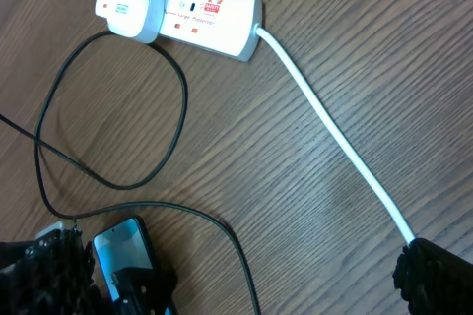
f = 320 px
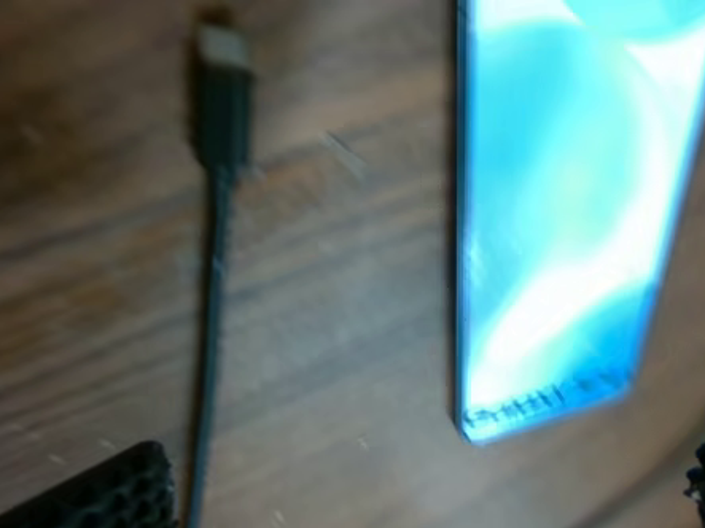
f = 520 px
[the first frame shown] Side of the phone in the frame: left.
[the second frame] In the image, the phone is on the right.
